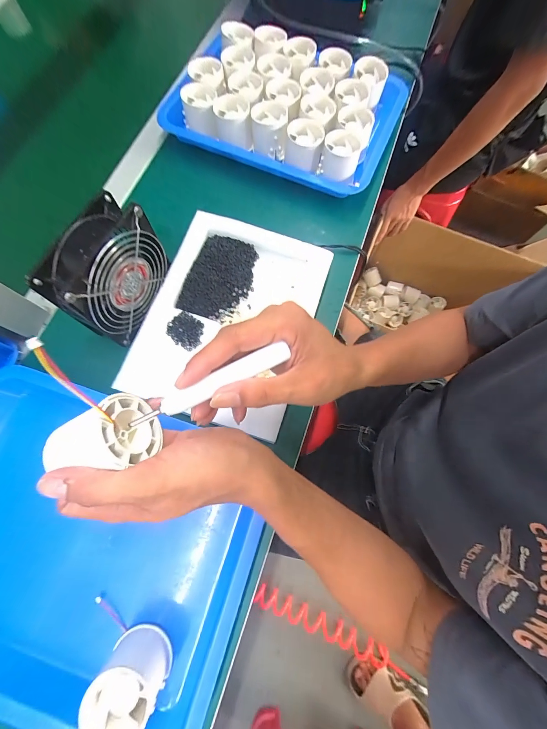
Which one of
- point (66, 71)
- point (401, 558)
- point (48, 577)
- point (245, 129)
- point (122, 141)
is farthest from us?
point (122, 141)

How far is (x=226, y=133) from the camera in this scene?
0.410 metres

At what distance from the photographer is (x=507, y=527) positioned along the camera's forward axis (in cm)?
22.2

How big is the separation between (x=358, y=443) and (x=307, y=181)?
0.407m

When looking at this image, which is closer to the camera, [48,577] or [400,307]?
[48,577]

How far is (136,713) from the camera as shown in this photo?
8.85 inches

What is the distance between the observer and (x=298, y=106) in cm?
40.8

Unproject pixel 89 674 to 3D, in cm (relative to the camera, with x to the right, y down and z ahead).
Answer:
(-16.9, 28.5, 25.9)

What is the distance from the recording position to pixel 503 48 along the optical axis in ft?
1.807

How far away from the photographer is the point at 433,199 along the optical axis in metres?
0.831

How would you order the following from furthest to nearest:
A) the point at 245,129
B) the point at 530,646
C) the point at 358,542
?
the point at 245,129 → the point at 358,542 → the point at 530,646

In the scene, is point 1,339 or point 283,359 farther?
point 1,339

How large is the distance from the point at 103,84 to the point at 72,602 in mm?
1685

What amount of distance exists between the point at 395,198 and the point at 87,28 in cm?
116.5

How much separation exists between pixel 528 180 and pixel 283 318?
1512 millimetres

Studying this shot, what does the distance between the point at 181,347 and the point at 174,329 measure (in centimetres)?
2.2

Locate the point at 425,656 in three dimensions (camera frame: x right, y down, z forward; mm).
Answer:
(121, 232, 225)

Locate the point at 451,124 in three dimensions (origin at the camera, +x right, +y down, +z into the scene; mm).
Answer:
(450, -606, 712)

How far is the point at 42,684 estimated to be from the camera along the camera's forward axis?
24.9 centimetres

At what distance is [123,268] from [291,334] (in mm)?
209

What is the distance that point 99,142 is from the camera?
136.6 centimetres

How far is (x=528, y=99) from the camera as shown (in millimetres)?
537
